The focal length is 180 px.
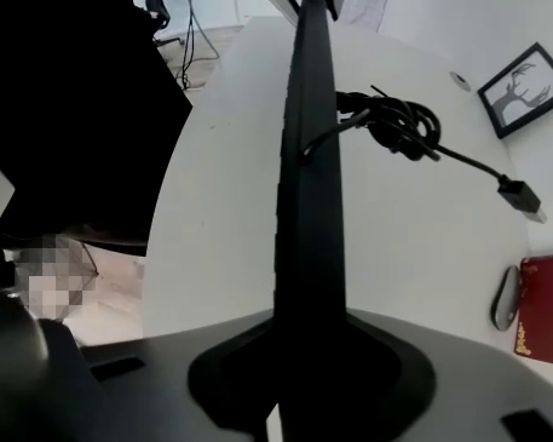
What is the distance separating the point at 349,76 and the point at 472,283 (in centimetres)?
35.7

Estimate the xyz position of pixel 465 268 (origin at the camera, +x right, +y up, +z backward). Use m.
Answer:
(0.234, -0.062, -0.151)

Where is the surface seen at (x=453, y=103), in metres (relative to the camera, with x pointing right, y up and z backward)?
(0.327, 0.236, -0.213)

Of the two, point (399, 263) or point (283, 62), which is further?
point (283, 62)

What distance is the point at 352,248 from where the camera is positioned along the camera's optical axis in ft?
0.564

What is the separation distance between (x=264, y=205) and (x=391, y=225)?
13.9 centimetres

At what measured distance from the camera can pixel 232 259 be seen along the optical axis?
0.590 feet

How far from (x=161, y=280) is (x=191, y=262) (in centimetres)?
4.1

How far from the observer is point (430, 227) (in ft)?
0.551

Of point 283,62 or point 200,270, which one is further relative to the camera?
point 283,62

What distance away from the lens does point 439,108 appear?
21.0 centimetres

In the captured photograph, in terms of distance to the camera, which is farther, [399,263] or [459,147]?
[459,147]

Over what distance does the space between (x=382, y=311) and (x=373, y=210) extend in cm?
11.0

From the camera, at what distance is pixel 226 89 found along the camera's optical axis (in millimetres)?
235

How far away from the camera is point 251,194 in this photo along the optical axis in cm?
19.3

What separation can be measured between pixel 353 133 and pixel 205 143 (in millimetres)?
184

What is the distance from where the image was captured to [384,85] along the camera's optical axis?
0.734 ft

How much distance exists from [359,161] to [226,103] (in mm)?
192

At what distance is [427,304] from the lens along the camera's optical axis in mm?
149

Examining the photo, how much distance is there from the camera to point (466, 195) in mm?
172

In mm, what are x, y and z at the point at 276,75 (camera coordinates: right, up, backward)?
(-9, 217, -236)
